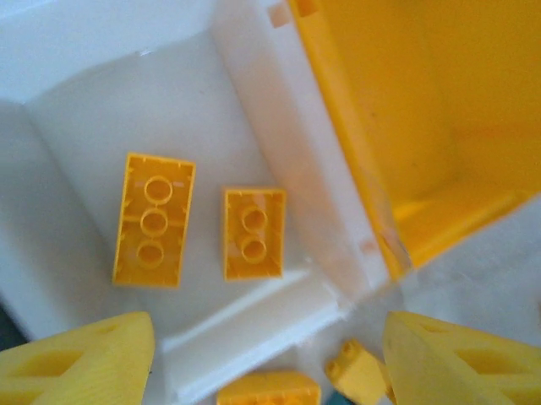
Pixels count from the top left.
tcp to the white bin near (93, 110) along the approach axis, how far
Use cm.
10.1

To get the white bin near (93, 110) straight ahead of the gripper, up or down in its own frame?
up

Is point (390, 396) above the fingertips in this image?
no

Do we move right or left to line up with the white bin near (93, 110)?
left

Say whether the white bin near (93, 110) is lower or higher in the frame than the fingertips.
higher

